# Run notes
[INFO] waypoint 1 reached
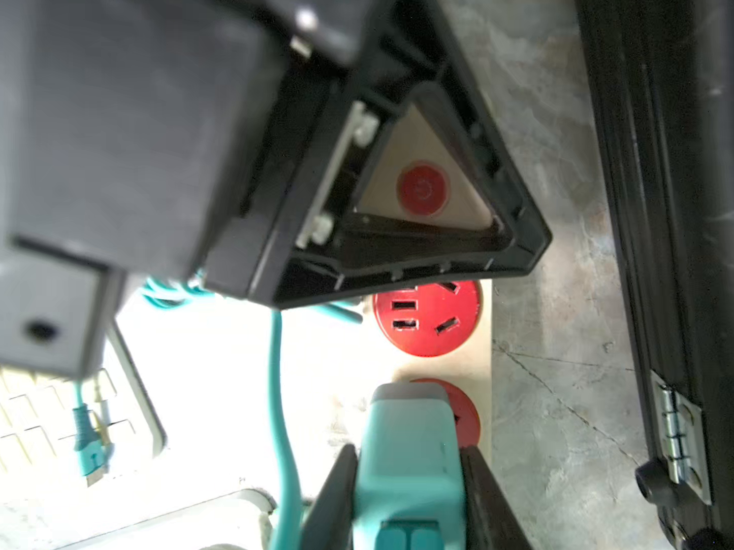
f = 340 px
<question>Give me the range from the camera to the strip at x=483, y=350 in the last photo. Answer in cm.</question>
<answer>11.8</answer>
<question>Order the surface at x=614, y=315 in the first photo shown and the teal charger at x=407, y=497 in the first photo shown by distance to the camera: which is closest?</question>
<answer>teal charger at x=407, y=497 in the first photo shown</answer>
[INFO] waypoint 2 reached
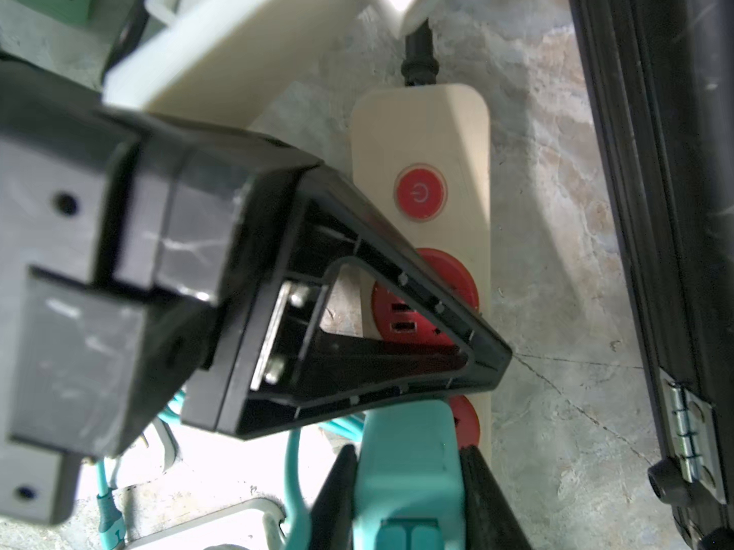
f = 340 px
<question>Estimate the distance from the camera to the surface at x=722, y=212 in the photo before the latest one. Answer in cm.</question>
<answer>7.0</answer>
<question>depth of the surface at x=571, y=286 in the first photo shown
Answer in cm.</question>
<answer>13.4</answer>
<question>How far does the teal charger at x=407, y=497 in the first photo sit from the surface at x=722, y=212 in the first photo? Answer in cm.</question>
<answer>9.3</answer>
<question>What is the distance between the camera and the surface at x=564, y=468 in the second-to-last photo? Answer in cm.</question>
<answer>14.9</answer>
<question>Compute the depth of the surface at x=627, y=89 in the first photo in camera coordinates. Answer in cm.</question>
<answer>9.2</answer>
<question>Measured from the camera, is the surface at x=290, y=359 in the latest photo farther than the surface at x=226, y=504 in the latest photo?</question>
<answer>no</answer>
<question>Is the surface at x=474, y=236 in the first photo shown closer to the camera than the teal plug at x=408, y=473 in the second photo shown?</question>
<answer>no</answer>
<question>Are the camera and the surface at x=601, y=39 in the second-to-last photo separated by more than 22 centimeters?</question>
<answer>no</answer>
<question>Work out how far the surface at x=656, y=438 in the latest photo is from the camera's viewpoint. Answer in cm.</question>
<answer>13.6</answer>
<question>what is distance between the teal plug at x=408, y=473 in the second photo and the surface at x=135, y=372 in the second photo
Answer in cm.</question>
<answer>5.6</answer>
